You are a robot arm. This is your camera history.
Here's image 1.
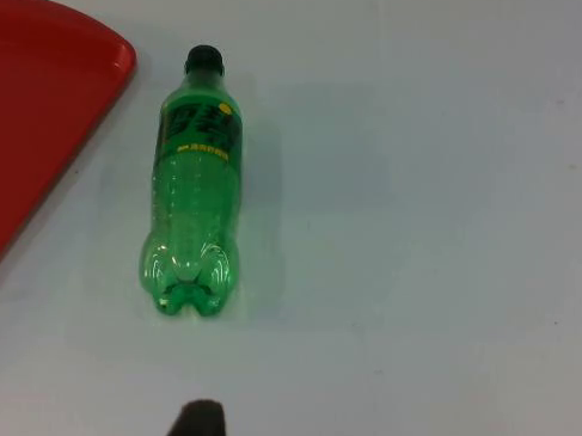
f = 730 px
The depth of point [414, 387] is 43.2 centimetres.
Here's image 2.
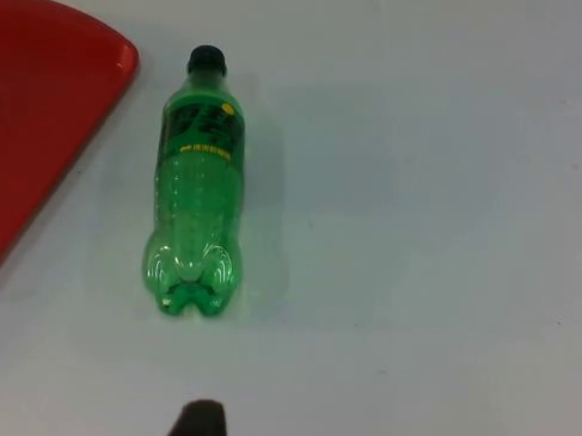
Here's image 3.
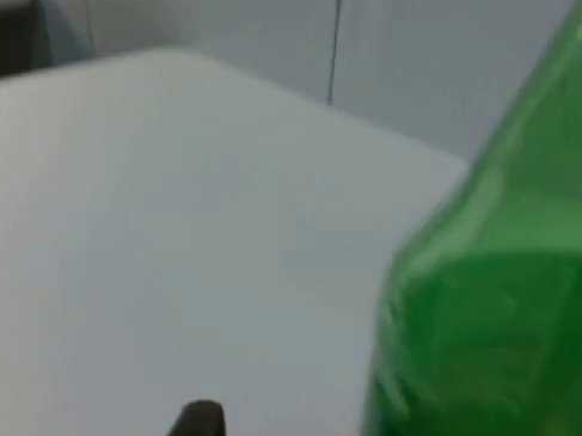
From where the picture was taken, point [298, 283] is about 37.9 centimetres away.
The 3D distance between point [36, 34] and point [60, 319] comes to 72.7 centimetres.
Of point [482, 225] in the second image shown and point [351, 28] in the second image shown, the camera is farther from point [351, 28] in the second image shown.
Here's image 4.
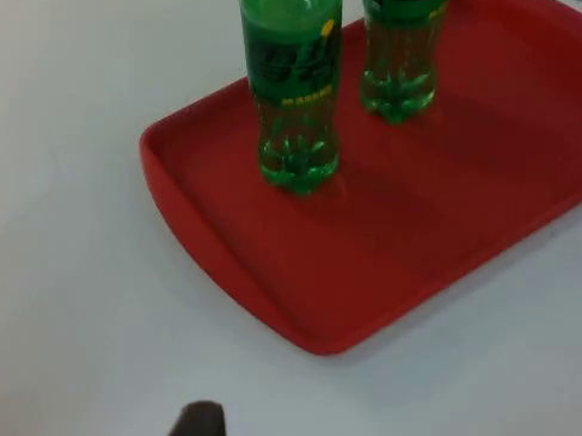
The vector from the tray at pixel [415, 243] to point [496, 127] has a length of 13.4 centimetres.
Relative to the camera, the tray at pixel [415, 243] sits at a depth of 52.2 centimetres.
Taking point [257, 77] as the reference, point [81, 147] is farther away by 12.8 centimetres.
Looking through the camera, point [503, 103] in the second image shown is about 60.7 centimetres away.
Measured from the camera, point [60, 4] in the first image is 70.8 centimetres away.
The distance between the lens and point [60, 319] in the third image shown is 34.2 centimetres.
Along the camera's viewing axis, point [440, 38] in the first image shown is 66.8 centimetres out.
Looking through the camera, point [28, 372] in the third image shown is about 30.9 centimetres away.
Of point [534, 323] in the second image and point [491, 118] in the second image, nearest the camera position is point [534, 323] in the second image.
